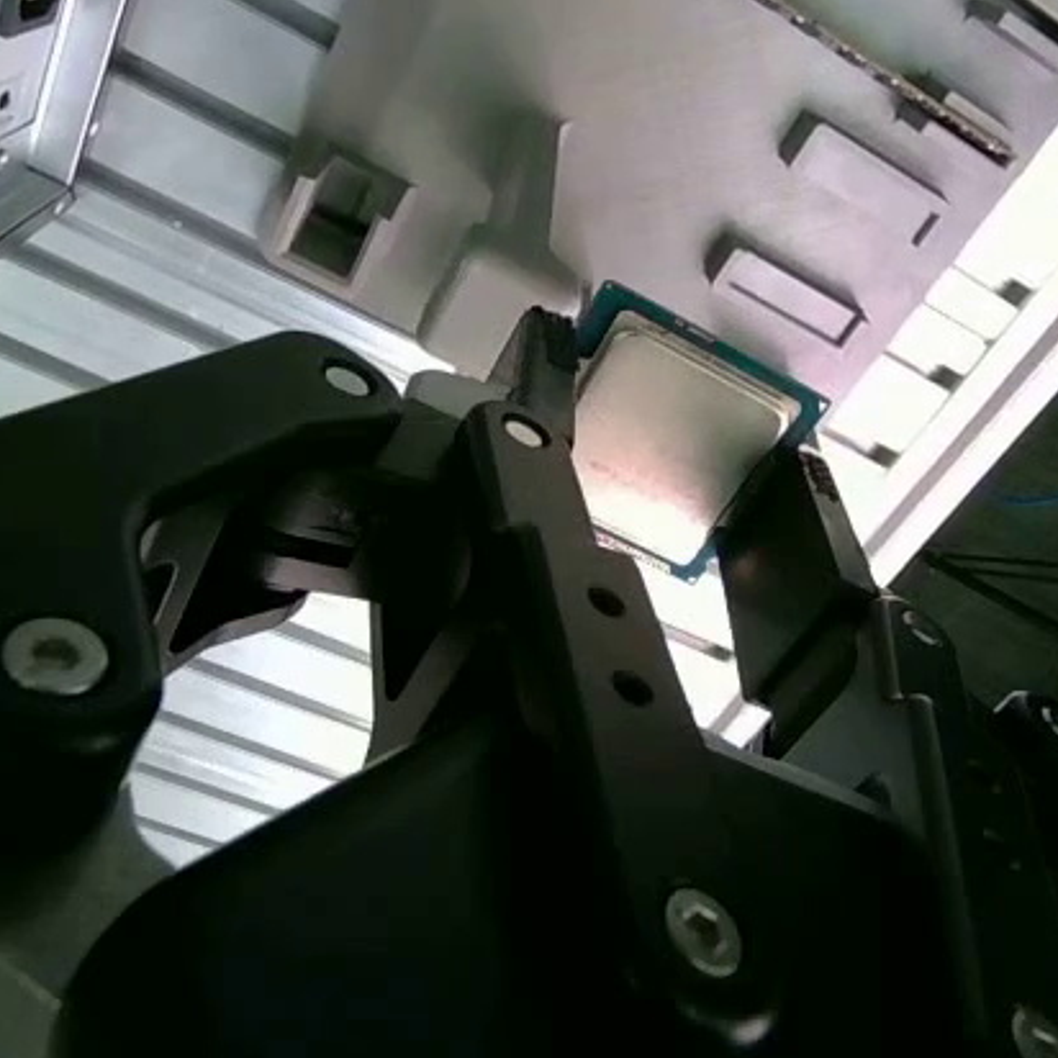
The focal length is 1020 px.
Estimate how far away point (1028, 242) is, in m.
0.365
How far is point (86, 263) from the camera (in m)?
0.362
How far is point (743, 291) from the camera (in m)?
0.354
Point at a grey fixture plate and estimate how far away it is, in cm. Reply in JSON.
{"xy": [504, 6], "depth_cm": 31.3}
